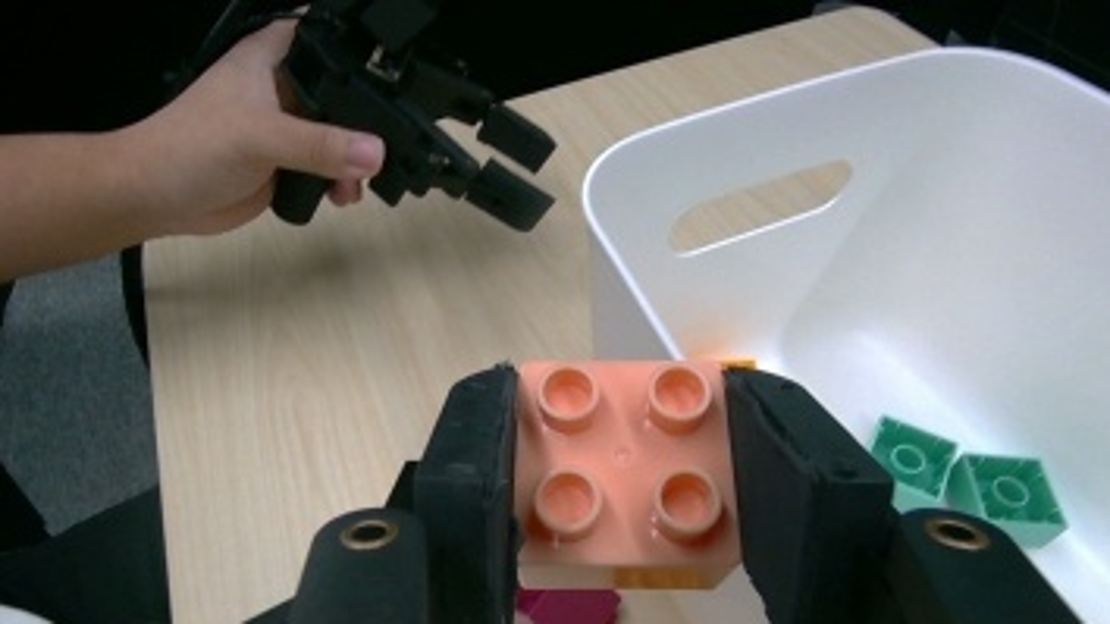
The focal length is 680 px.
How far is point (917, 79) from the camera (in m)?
0.248
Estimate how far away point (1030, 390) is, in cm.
28.0
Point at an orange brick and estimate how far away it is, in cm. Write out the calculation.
Pixel: (622, 456)
Edge pixels: (627, 362), (627, 587)
Apparent size = 587 − 362 = 225 px
True size ≈ 3.5 cm
Depth = focal length × true size / apparent size = 680 × 3.5 / 225 = 10.6 cm
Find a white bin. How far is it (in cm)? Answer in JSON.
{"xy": [983, 302], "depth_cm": 28.5}
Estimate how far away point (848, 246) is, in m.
0.306
